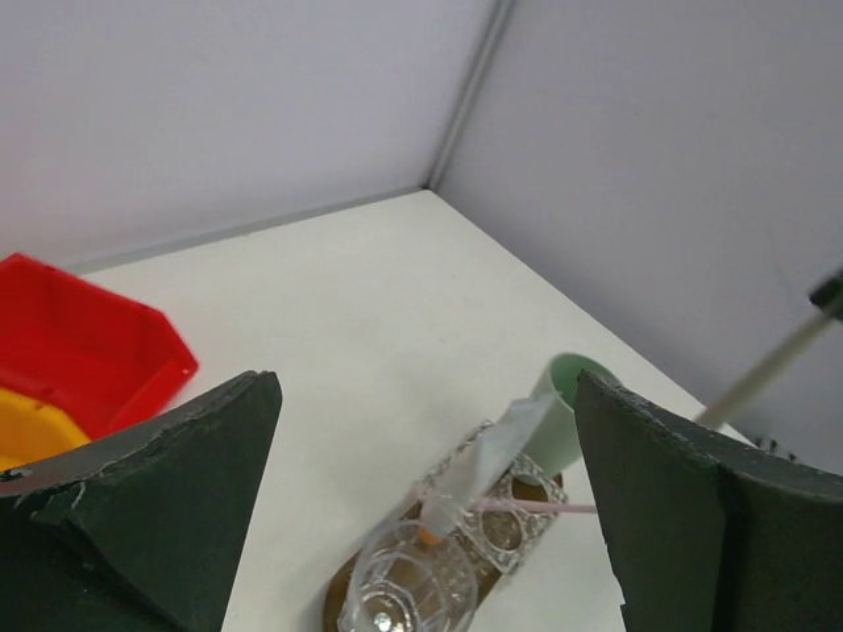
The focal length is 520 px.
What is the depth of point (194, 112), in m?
0.57
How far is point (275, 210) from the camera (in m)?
0.77
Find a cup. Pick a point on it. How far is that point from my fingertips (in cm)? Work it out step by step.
Where the fingertips would meet: pixel (422, 384), depth ≈ 14.9 cm
Cup: pixel (411, 585), depth ≈ 39.7 cm
Forward = object depth - fingertip depth = 39.7 - 14.9 = 24.8 cm
Right of the fingertips ≈ -0.8 cm
Down from the fingertips ≈ 18.6 cm
Total distance = √(forward² + right² + down²) = √(24.8² + (-0.8)² + 18.6²) = 31.0 cm
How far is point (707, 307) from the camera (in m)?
0.78
